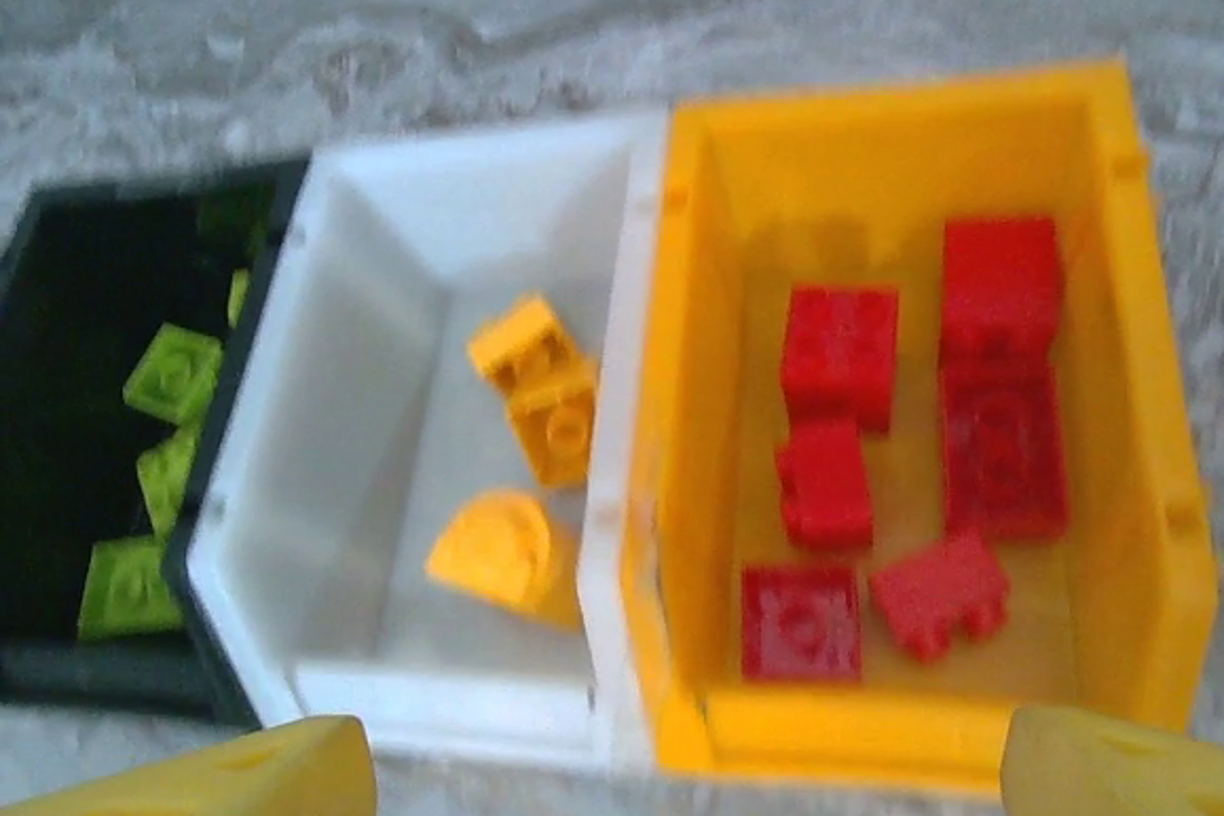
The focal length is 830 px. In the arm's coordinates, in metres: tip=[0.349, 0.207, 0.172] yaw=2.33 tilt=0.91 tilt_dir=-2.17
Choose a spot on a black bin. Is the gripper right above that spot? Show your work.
Black bin: pixel (66, 313)
Spot straight below the gripper: (819, 787)
Gap right in the picture ≈ -0.257 m
Gap up in the picture ≈ 0.165 m
Picture right, in the arm's axes = (cos(yaw), sin(yaw)) = (cos(2.33), sin(2.33)) = (-0.688, 0.725)
Picture up, in the arm's axes = (-sin(yaw), cos(yaw)) = (-0.725, -0.688)
Move = gap right × picture right + gap up × picture up = -0.257 × (-0.688, 0.725) + 0.165 × (-0.725, -0.688) = (0.057, -0.300) m
Target = tip + move = (0.349, 0.207) + (0.057, -0.300) = (0.406, -0.093) m
Distance to move = √(0.057² + (-0.300)²) = 0.305 m
Lined up (within 0.02 m)? 0.305 ≥ 0.02, so no
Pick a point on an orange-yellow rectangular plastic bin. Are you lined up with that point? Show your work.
Orange-yellow rectangular plastic bin: pixel (1142, 394)
Spot straight below the gripper: (819, 787)
Gap right in the picture ≈ 0.080 m
Gap up in the picture ≈ 0.074 m
Picture right, in the arm's axes = (cos(yaw), sin(yaw)) = (cos(2.33), sin(2.33)) = (-0.688, 0.725)
Picture up, in the arm's axes = (-sin(yaw), cos(yaw)) = (-0.725, -0.688)
Move = gap right × picture right + gap up × picture up = 0.080 × (-0.688, 0.725) + 0.074 × (-0.725, -0.688) = (-0.109, 0.007) m
Target = tip + move = (0.349, 0.207) + (-0.109, 0.007) = (0.240, 0.214) m
Distance to move = √((-0.109)² + 0.007²) = 0.109 m
Lined up (within 0.02 m)? 0.109 ≥ 0.02, so no
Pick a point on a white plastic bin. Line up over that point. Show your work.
White plastic bin: pixel (360, 394)
Spot straight below the gripper: (819, 787)
Gap right in the picture ≈ -0.140 m
Gap up in the picture ≈ 0.124 m
Picture right, in the arm's axes = (cos(yaw), sin(yaw)) = (cos(2.33), sin(2.33)) = (-0.688, 0.725)
Picture up, in the arm's axes = (-sin(yaw), cos(yaw)) = (-0.725, -0.688)
Move = gap right × picture right + gap up × picture up = -0.140 × (-0.688, 0.725) + 0.124 × (-0.725, -0.688) = (0.006, -0.187) m
Target = tip + move = (0.349, 0.207) + (0.006, -0.187) = (0.355, 0.020) m
Distance to move = √(0.006² + (-0.187)²) = 0.187 m
Lined up before the move (within 0.02 m)? 0.187 ≥ 0.02, so no
